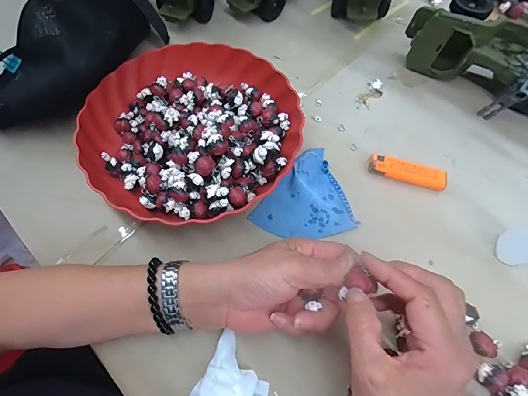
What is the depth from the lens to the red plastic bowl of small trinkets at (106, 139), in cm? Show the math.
Edge pixels: (74, 135), (303, 137)
True size parallel to the image plane ~ 26.2 cm
Apparent size = sqrt((303 - 74)**2 + (137 - 135)**2) = 229 px
Focal length ~ 330 px
Distance = focal length * true size / apparent size = 330 * 26.2 / 229 = 37.8 cm
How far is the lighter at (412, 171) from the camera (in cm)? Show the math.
Edge pixels: (368, 161), (447, 181)
True size parallel to the image plane ~ 9.1 cm
Apparent size = sqrt((447 - 368)**2 + (181 - 161)**2) = 81 px
Distance = focal length * true size / apparent size = 330 * 9.1 / 81 = 37.1 cm
